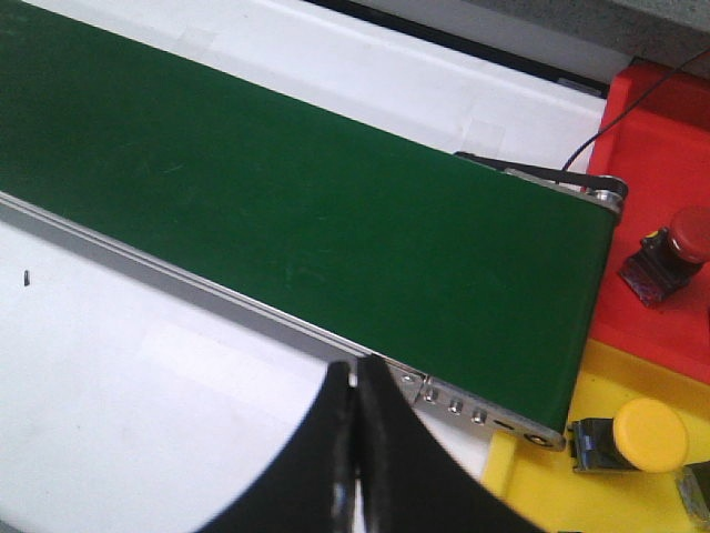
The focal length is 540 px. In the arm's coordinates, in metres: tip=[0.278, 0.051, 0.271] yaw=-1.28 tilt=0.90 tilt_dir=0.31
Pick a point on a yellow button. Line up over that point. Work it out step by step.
Yellow button: at (649, 430)
Spot straight below the gripper: (371, 506)
Error right in the picture: about 0.144 m
Error up in the picture: about 0.031 m
Picture right, in the arm's axes = (cos(yaw), sin(yaw)) = (cos(-1.28), sin(-1.28)) = (0.287, -0.958)
Picture up, in the arm's axes = (-sin(yaw), cos(yaw)) = (0.958, 0.287)
Move = error right * picture right + error up * picture up = 0.144 * (0.287, -0.958) + 0.031 * (0.958, 0.287) = (0.071, -0.129) m
New position = tip + move = (0.278, 0.051) + (0.071, -0.129) = (0.349, -0.078) m
Distance to move = sqrt(0.071^2 + (-0.129)^2) = 0.147 m
Lined up already (within 0.02 m)? 0.147 >= 0.02, so no
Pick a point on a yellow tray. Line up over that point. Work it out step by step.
Yellow tray: at (534, 478)
Spot straight below the gripper: (371, 506)
Error right in the picture: about 0.101 m
Error up in the picture: about 0.021 m
Picture right, in the arm's axes = (cos(yaw), sin(yaw)) = (cos(-1.28), sin(-1.28)) = (0.287, -0.958)
Picture up, in the arm's axes = (-sin(yaw), cos(yaw)) = (0.958, 0.287)
Move = error right * picture right + error up * picture up = 0.101 * (0.287, -0.958) + 0.021 * (0.958, 0.287) = (0.049, -0.091) m
New position = tip + move = (0.278, 0.051) + (0.049, -0.091) = (0.327, -0.040) m
Distance to move = sqrt(0.049^2 + (-0.091)^2) = 0.103 m
Lined up already (within 0.02 m)? 0.103 >= 0.02, so no
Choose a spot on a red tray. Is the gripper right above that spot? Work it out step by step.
Red tray: at (657, 149)
Spot straight below the gripper: (371, 506)
Error right in the picture: about 0.247 m
Error up in the picture: about 0.271 m
Picture right, in the arm's axes = (cos(yaw), sin(yaw)) = (cos(-1.28), sin(-1.28)) = (0.287, -0.958)
Picture up, in the arm's axes = (-sin(yaw), cos(yaw)) = (0.958, 0.287)
Move = error right * picture right + error up * picture up = 0.247 * (0.287, -0.958) + 0.271 * (0.958, 0.287) = (0.331, -0.159) m
New position = tip + move = (0.278, 0.051) + (0.331, -0.159) = (0.609, -0.108) m
Distance to move = sqrt(0.331^2 + (-0.159)^2) = 0.367 m
Lined up (within 0.02 m)? 0.367 >= 0.02, so no
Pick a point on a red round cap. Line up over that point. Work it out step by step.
Red round cap: at (689, 233)
Spot straight below the gripper: (371, 506)
Error right in the picture: about 0.197 m
Error up in the picture: about 0.143 m
Picture right, in the arm's axes = (cos(yaw), sin(yaw)) = (cos(-1.28), sin(-1.28)) = (0.287, -0.958)
Picture up, in the arm's axes = (-sin(yaw), cos(yaw)) = (0.958, 0.287)
Move = error right * picture right + error up * picture up = 0.197 * (0.287, -0.958) + 0.143 * (0.958, 0.287) = (0.194, -0.148) m
New position = tip + move = (0.278, 0.051) + (0.194, -0.148) = (0.472, -0.097) m
Distance to move = sqrt(0.194^2 + (-0.148)^2) = 0.244 m
Lined up already (within 0.02 m)? 0.244 >= 0.02, so no
